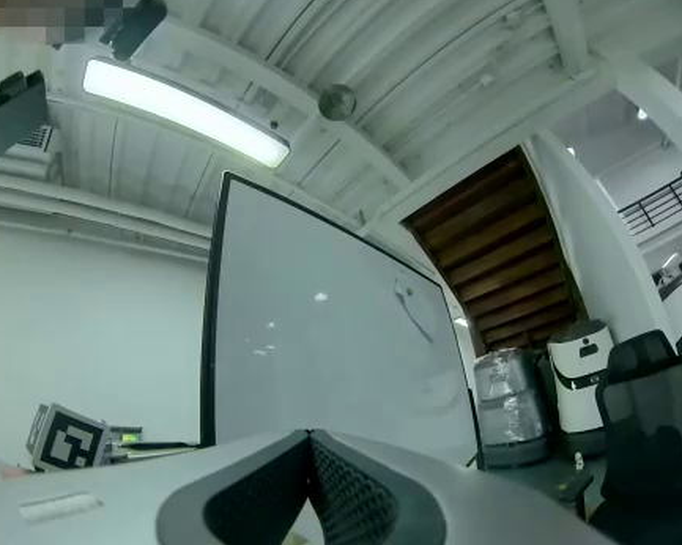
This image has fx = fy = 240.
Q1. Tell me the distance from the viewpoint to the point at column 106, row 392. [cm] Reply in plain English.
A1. The estimated depth of the point at column 106, row 392 from the camera is 101.4cm.

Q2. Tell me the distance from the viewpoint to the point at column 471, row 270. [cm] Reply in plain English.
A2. The estimated depth of the point at column 471, row 270 from the camera is 234.7cm.

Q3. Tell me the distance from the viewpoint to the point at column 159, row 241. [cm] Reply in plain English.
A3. The estimated depth of the point at column 159, row 241 from the camera is 174.2cm.

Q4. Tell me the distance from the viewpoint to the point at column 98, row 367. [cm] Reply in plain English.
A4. The estimated depth of the point at column 98, row 367 from the camera is 105.7cm.

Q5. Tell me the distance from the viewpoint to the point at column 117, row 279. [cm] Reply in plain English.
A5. The estimated depth of the point at column 117, row 279 from the camera is 143.6cm.

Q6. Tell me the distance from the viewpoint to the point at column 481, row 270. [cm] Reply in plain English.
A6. The estimated depth of the point at column 481, row 270 from the camera is 228.7cm.

